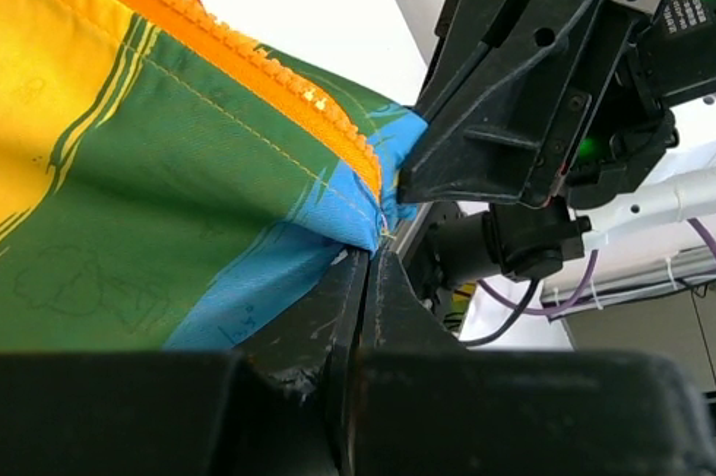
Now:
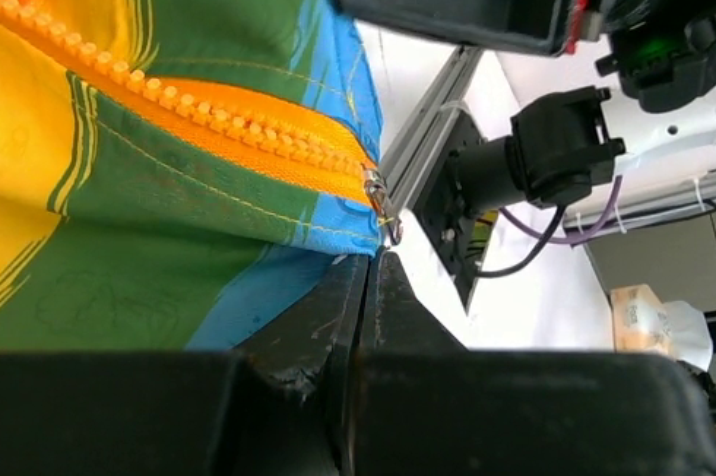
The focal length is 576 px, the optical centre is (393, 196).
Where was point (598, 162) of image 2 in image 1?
[567, 239]
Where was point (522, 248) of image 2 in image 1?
[498, 319]
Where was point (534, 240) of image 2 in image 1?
[509, 310]
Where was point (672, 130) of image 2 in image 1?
[635, 209]
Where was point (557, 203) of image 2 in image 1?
[530, 277]
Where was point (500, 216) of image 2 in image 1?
[478, 288]
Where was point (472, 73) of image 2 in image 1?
hidden
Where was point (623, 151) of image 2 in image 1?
[589, 228]
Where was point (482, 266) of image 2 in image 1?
[459, 338]
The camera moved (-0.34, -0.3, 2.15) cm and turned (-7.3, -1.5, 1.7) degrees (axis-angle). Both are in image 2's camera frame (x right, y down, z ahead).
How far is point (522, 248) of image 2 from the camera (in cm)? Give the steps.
Match in image 1: (498, 319)
Lens distortion: small
Without the rotation = (498, 319) rotated by (7.3, 1.5, -1.7) degrees = (514, 241)
Disparity in x = 514 - 522 = -8 px, too small to triangulate
Depth ≈ 66.8 cm
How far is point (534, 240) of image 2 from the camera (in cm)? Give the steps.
Match in image 1: (509, 310)
Lens distortion: small
Without the rotation = (509, 310) rotated by (7.3, 1.5, -1.7) degrees = (525, 232)
Disparity in x = 525 - 534 = -9 px, too small to triangulate
Depth ≈ 71.3 cm
